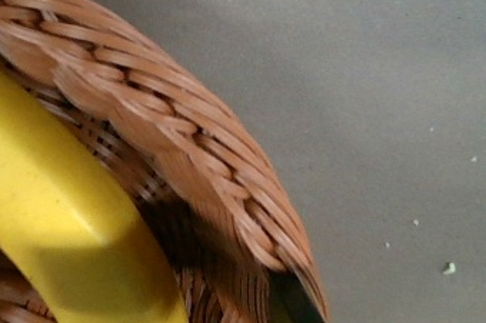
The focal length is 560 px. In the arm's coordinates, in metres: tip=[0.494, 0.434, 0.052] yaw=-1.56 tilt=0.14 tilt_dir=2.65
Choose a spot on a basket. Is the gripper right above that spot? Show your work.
Basket: pixel (202, 180)
Going straight down, the gripper lands at: (125, 290)
Gap right in the image ≈ 0.022 m
Gap up in the image ≈ 0.038 m
Image right, in the arm's axes = (cos(yaw), sin(yaw)) = (cos(-1.56), sin(-1.56)) = (0.011, -1.000)
Image up, in the arm's axes = (-sin(yaw), cos(yaw)) = (1.000, 0.011)
Move = gap right × image right + gap up × image up = 0.022 × (0.011, -1.000) + 0.038 × (1.000, 0.011) = (0.038, -0.022) m
Target = tip + move = (0.494, 0.434) + (0.038, -0.022) = (0.532, 0.412) m
Distance to move = √(0.038² + (-0.022)²) = 0.044 m
Lined up (within 0.02 m)? 0.044 ≥ 0.02, so no
